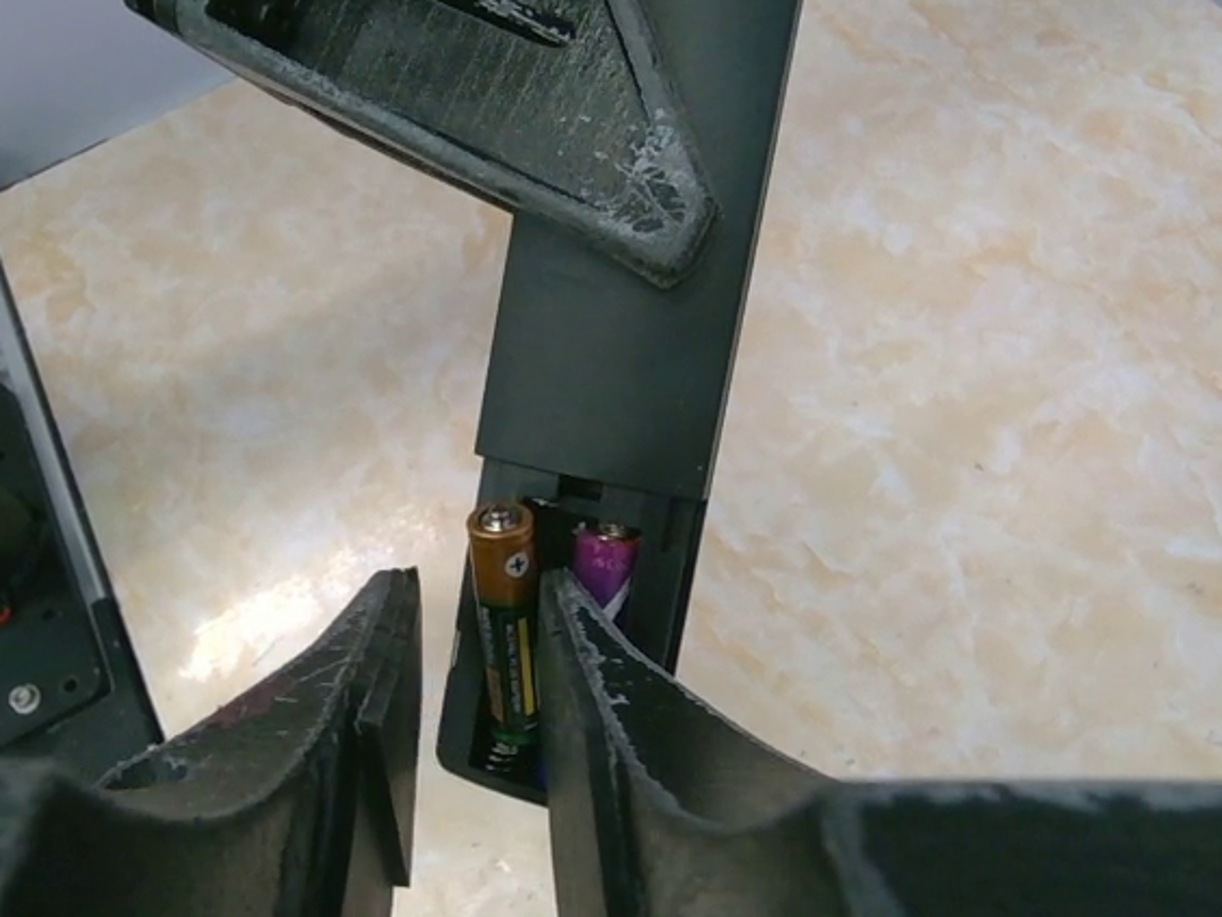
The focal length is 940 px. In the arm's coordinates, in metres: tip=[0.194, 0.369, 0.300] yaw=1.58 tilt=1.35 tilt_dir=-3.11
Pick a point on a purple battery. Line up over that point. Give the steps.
Purple battery: pixel (605, 540)
Spot straight below the gripper: (475, 588)
Error right in the image ~ 0.020 m
Error up in the image ~ 0.005 m
Image right, in the arm's axes = (cos(yaw), sin(yaw)) = (cos(1.58), sin(1.58)) = (-0.009, 1.000)
Image up, in the arm's axes = (-sin(yaw), cos(yaw)) = (-1.000, -0.009)
Move = error right * image right + error up * image up = 0.020 * (-0.009, 1.000) + 0.005 * (-1.000, -0.009) = (-0.005, 0.020) m
Goal = tip + move = (0.194, 0.369) + (-0.005, 0.020) = (0.189, 0.389) m
Distance to move = sqrt((-0.005)**2 + 0.020**2) = 0.021 m
Lined up before the move (within 0.02 m)? 0.021 >= 0.02, so no
